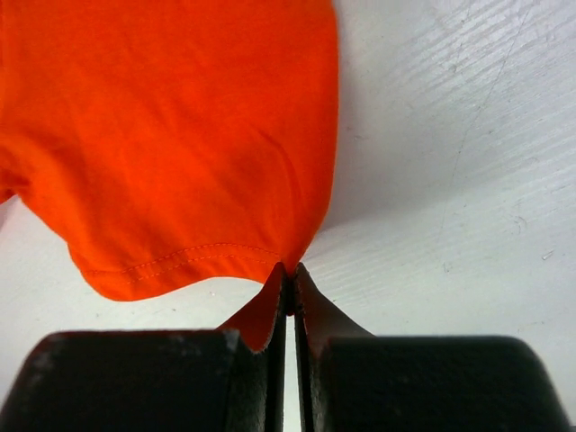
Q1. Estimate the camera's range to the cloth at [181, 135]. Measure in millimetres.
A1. 139 millimetres

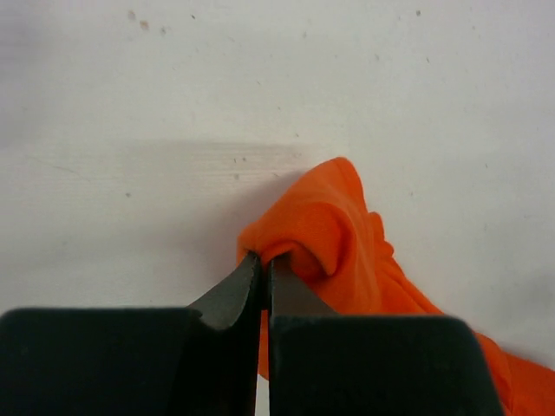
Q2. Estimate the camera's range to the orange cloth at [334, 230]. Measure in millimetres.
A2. 149 millimetres

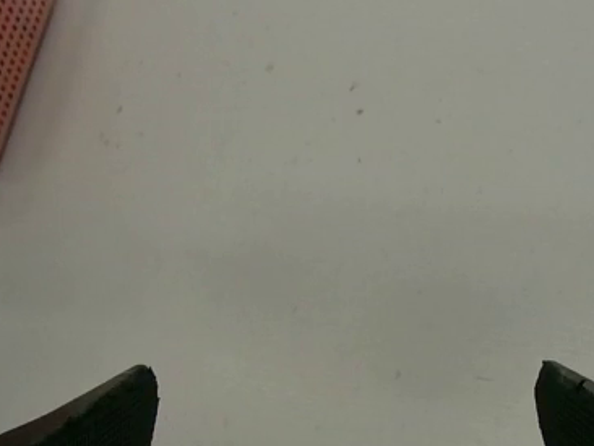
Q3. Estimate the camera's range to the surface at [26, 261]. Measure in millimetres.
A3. 640 millimetres

